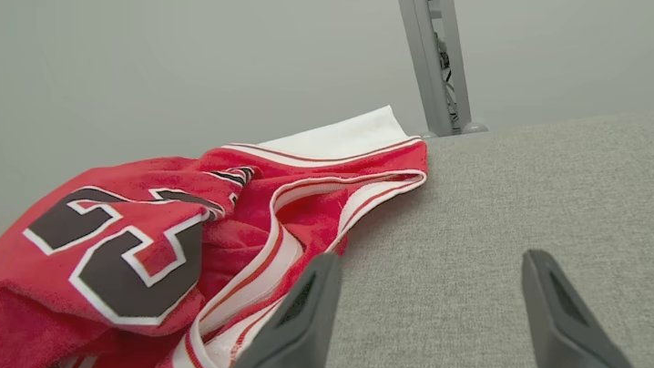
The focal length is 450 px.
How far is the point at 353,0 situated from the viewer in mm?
595

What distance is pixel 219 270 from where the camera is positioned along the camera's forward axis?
22.2 centimetres

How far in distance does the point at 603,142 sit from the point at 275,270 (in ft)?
0.75

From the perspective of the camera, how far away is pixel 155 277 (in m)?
0.19

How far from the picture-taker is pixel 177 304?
0.19 m

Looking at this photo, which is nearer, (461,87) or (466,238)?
(466,238)

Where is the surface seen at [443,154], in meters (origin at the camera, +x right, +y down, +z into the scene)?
(0.085, -0.023, 0.328)

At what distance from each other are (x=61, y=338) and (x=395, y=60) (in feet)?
1.73

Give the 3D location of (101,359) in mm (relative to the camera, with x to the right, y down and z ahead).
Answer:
(-97, 77, 213)

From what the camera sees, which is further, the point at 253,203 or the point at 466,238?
the point at 253,203

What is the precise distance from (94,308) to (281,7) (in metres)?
0.53

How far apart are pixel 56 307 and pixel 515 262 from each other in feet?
0.59

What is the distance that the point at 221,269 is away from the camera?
22.2 cm

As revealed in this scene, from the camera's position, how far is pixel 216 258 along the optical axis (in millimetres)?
224

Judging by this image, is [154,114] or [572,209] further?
[154,114]

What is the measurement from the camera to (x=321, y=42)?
63.4cm

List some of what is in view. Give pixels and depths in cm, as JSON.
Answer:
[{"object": "garment", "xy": [117, 272], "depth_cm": 18.0}]

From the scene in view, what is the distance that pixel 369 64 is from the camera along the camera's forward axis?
63.1cm
